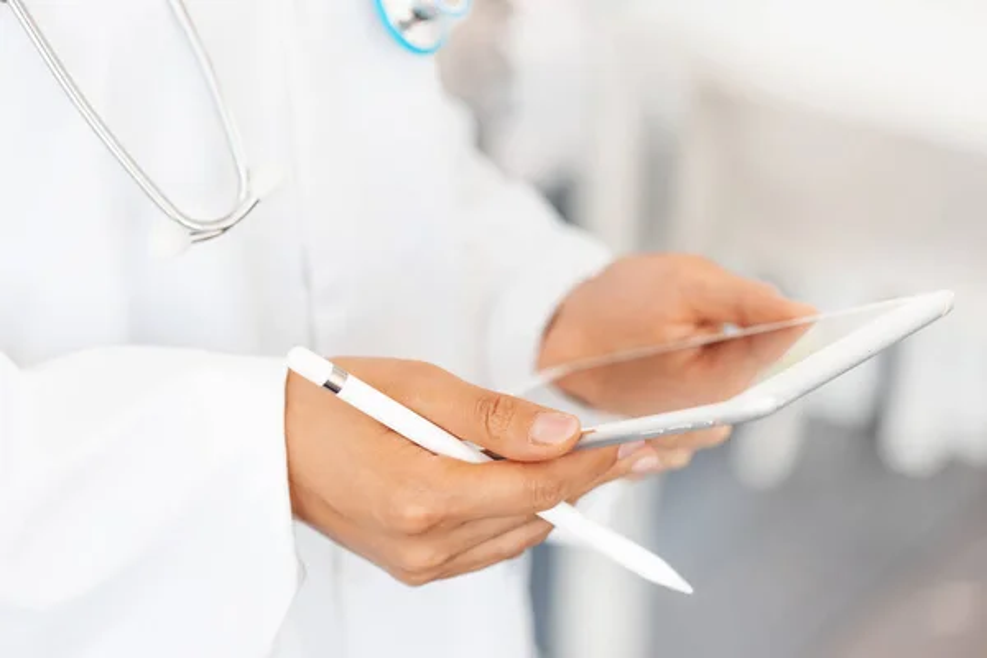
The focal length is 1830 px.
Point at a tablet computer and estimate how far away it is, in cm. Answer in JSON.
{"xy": [742, 367], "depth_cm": 69.4}
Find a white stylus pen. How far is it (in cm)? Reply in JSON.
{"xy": [476, 456], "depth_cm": 66.3}
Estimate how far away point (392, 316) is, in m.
0.836
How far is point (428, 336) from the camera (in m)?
0.857
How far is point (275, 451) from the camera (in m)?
0.692
